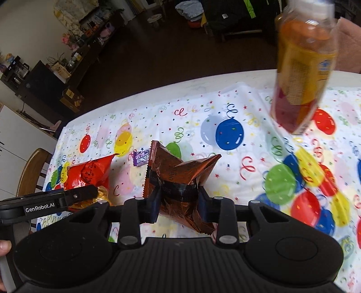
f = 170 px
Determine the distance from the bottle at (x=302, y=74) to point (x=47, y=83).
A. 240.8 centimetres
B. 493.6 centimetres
A
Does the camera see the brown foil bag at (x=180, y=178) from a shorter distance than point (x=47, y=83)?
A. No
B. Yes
B
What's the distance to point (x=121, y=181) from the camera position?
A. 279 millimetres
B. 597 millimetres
A
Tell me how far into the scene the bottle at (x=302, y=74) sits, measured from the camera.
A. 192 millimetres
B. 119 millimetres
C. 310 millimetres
B
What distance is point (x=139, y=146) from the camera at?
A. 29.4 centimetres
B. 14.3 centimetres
A
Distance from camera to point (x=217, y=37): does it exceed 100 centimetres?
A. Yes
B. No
A
